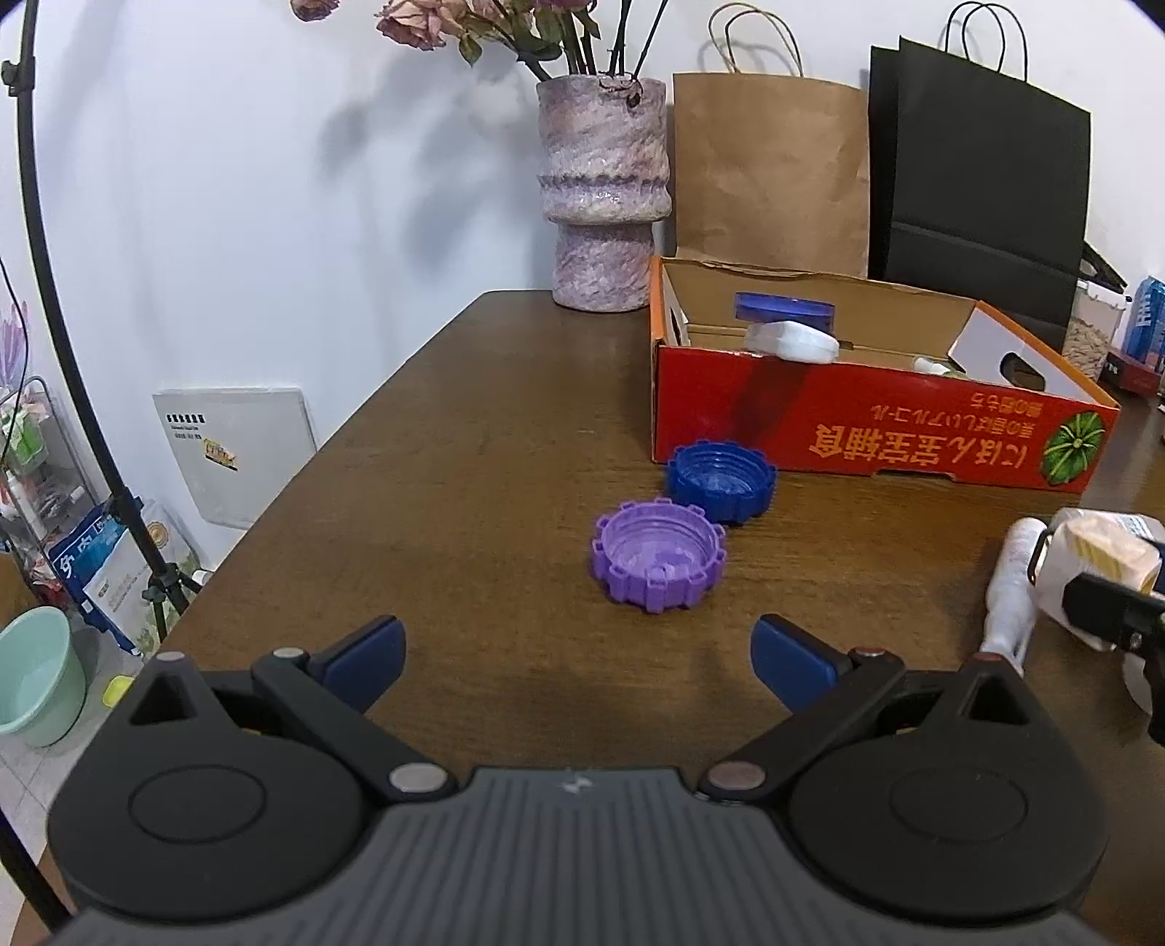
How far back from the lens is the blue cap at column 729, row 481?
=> Approximately 25.7 centimetres.
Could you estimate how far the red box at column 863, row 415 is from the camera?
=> Estimated at 25.8 centimetres.
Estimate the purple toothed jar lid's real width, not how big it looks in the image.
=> Probably around 5.3 centimetres.
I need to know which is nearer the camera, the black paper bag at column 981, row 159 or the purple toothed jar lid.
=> Looks like the purple toothed jar lid.
